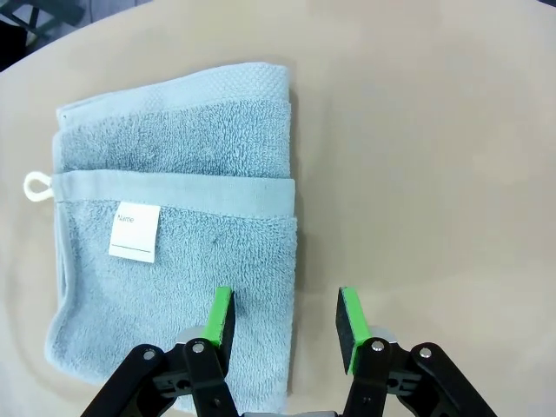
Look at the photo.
In the real scene, pixel (78, 87) and pixel (402, 190) are separated by 23 centimetres, point to point.
The distance from the camera to pixel (78, 87) comes out to 19 centimetres.
Looking through the camera, pixel (261, 76) is about 15 centimetres away.
In camera coordinates, pixel (77, 62) has a depth of 18 centimetres.
Pixel (337, 129) has a depth from the camera of 16 centimetres.
Taking depth into account, pixel (77, 62) and pixel (199, 313) are 20 centimetres apart.
